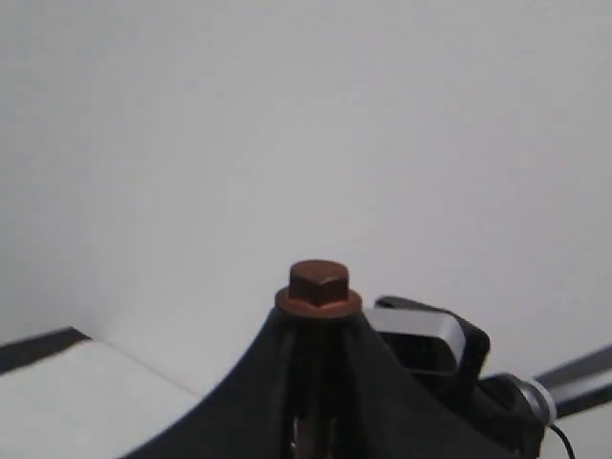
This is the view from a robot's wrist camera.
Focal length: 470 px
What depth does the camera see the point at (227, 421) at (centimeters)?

6.9 cm

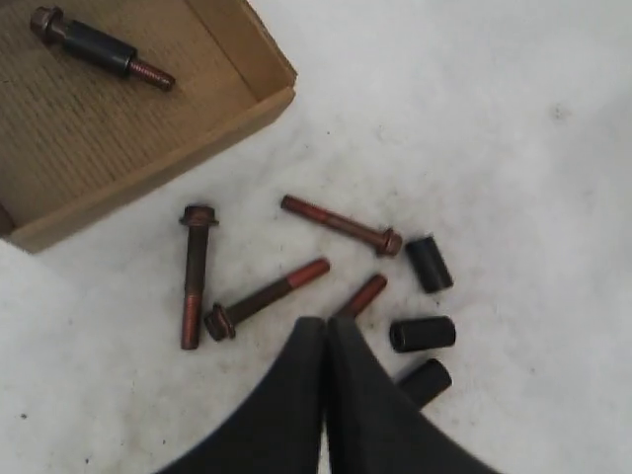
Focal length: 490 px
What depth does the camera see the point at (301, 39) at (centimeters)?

29.4 cm

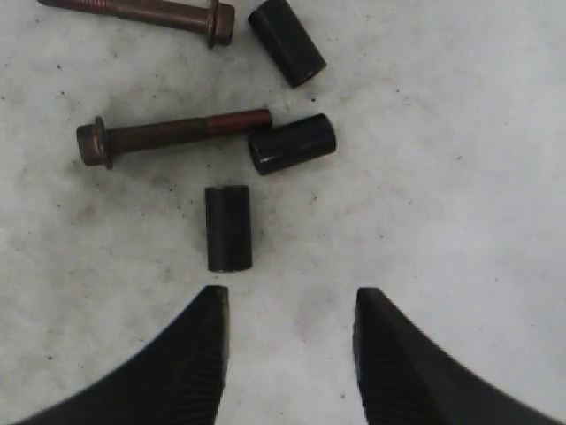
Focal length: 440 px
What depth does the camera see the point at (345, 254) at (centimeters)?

19.3 cm

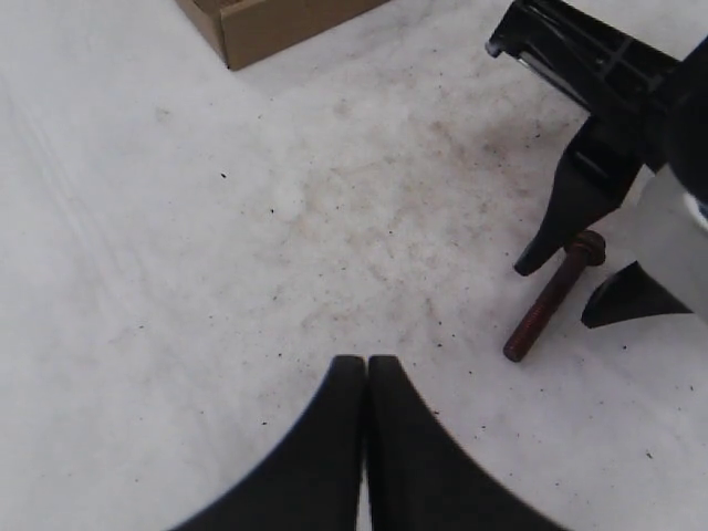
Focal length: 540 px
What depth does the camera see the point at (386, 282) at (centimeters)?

26.0 cm

